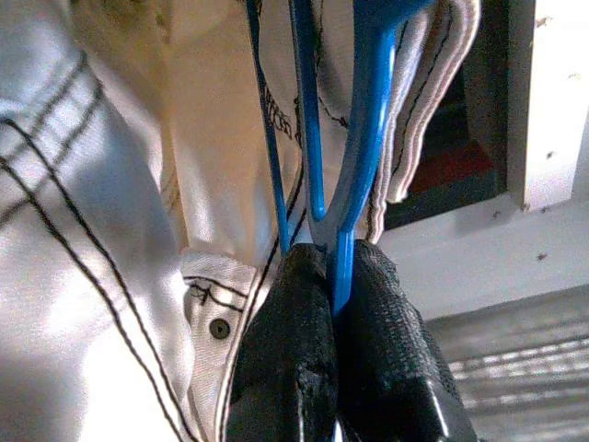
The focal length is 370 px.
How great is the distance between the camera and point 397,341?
61mm

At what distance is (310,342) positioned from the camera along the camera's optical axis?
0.06 metres

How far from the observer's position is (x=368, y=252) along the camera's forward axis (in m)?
0.08

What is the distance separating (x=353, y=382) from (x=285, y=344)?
1.4cm

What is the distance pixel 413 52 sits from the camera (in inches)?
3.00

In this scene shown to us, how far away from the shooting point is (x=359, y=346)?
0.210 ft

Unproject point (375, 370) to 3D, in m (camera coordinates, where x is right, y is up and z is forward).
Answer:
(0.013, -0.025, 0.059)

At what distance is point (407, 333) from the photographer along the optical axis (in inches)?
2.45

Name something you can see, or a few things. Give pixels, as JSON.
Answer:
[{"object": "blue hanger", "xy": [354, 166]}]

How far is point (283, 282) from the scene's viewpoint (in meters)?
0.07

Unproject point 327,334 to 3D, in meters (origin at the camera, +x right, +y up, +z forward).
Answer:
(0.006, -0.020, 0.063)

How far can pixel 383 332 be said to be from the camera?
63mm
